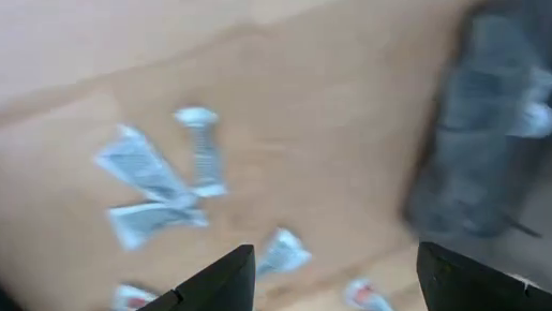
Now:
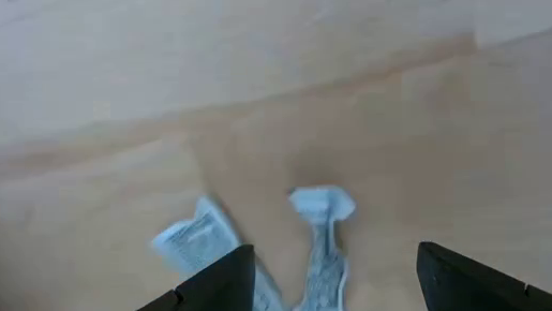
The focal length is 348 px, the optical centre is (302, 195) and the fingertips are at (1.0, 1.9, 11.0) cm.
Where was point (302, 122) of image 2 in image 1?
[174, 73]
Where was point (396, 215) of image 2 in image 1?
[240, 119]
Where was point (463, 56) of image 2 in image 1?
[252, 34]
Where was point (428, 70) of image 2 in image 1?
[234, 42]
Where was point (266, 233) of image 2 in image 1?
[165, 137]
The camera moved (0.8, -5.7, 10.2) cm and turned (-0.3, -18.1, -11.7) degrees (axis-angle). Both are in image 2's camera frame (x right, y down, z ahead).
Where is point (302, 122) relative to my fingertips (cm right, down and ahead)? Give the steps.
Same point in image 1: (174, 73)
Lens distortion: small
Corrected for the turn = (174, 73) rotated by (0.3, 18.1, 11.7) degrees = (314, 66)
Disparity in y = 66 - 122 = -56 px
Pixels from centre = 66 - 195 = -129 px
Depth = (focal length * move down - pixels from centre * move ahead) / disparity = (348 * (-5.7) - (-129) * 10.2) / (-56) = (-1983.6 - (-1315.8)) / (-56) = -667.8 / (-56) = 11.9 cm
Right of the camera = (x - centre x) * depth / focal length = (302 - 302) * 11.9 / 348 = 0.0 cm
Down from the camera = (y - centre y) * depth / focal length = (122 - 195) * 11.9 / 348 = -2.5 cm
Offset = (right, down, depth) - fingertips = (0.0, -2.5, 11.9) - (1.0, 1.9, 11.0) = (-1.0, -4.4, 0.9) cm
Between the fingers? no
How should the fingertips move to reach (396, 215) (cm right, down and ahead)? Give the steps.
Same point in image 1: (240, 119)
Lens distortion: small
Corrected for the turn = (240, 119) rotated by (0.3, 18.1, 11.7) degrees = (367, 117)
Disparity in y = 117 - 215 = -98 px
Pixels from centre = 117 - 195 = -78 px
Depth = (focal length * move down - pixels from centre * move ahead) / disparity = (348 * (-5.7) - (-78) * 10.2) / (-98) = (-1983.6 - (-795.6)) / (-98) = -1188 / (-98) = 12.1 cm
Right of the camera = (x - centre x) * depth / focal length = (396 - 302) * 12.1 / 348 = 3.3 cm
Down from the camera = (y - centre y) * depth / focal length = (215 - 195) * 12.1 / 348 = 0.7 cm
Offset = (right, down, depth) - fingertips = (3.3, 0.7, 12.1) - (1.0, 1.9, 11.0) = (2.3, -1.2, 1.1) cm
Between the fingers? maybe
